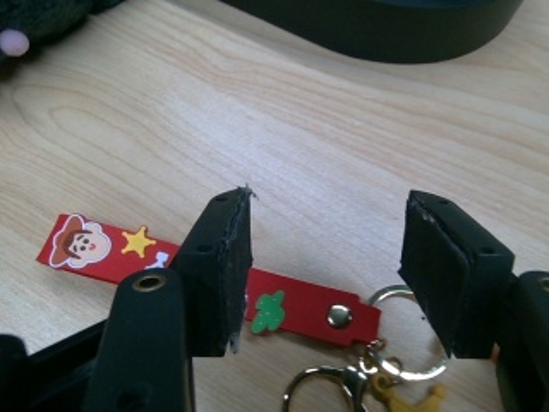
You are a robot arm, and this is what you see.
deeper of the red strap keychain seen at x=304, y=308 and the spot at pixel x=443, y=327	The red strap keychain seen at x=304, y=308
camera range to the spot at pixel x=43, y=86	0.164 metres
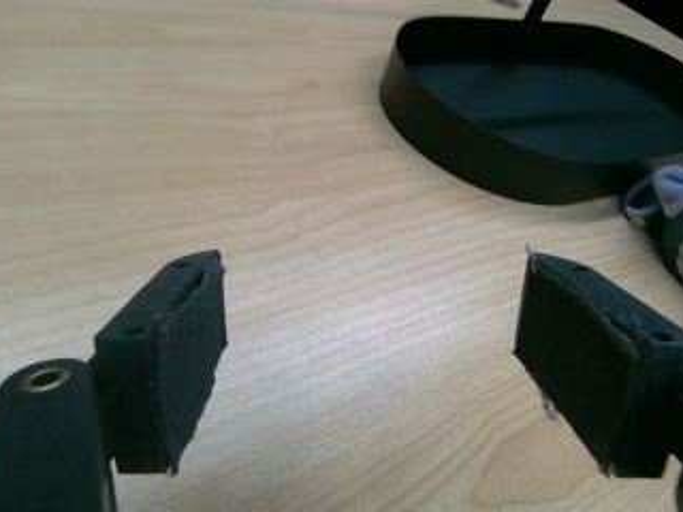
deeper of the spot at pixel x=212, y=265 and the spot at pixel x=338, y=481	The spot at pixel x=338, y=481
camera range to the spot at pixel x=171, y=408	0.071 metres
